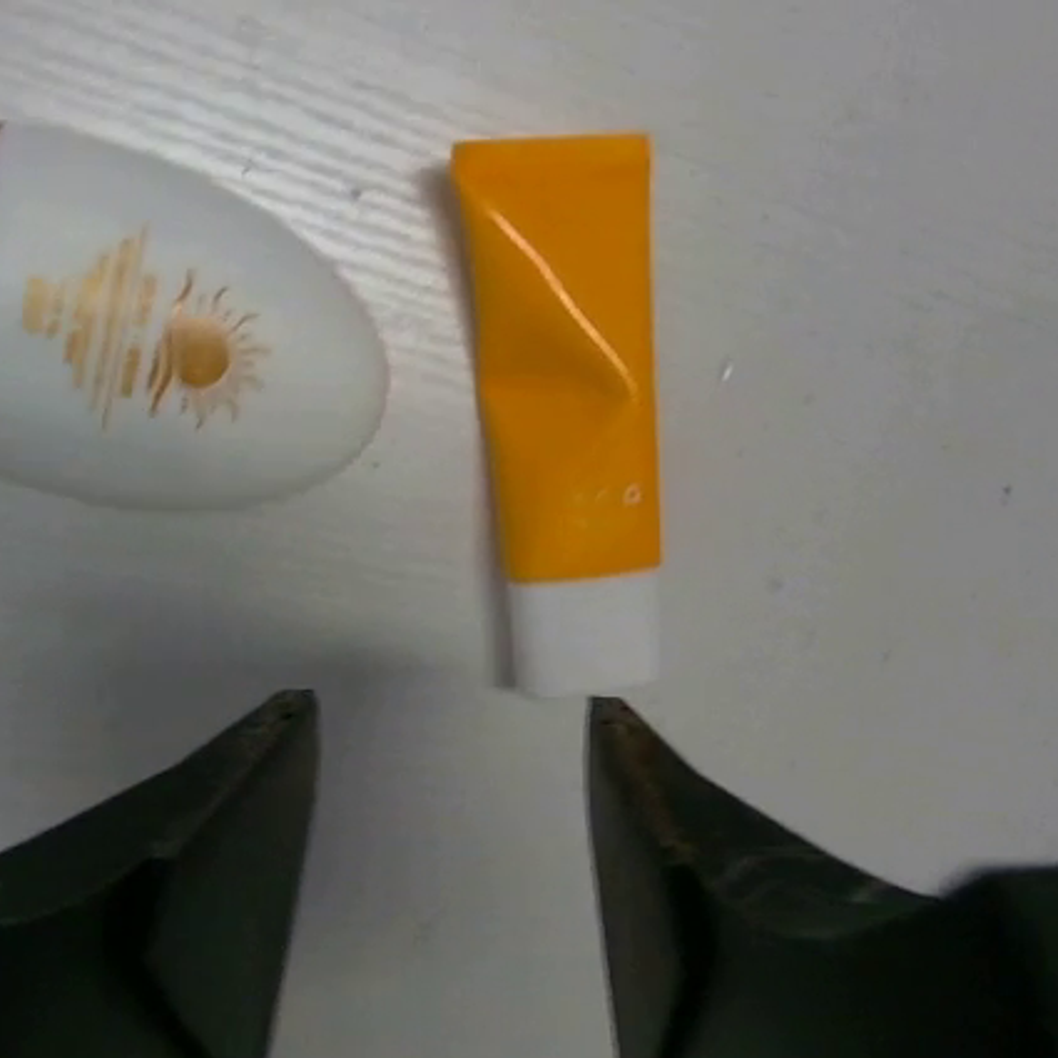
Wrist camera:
### From the camera's view, which side of the orange tube at (553, 210) should you push, left or right, to slide it toward the bottle at (105, 329)?
A) left
B) right
B

### To push the orange tube at (553, 210) toward the bottle at (105, 329), which side of the orange tube at (553, 210) does my hand go on, right or left, from the camera's view?
A) left
B) right
B

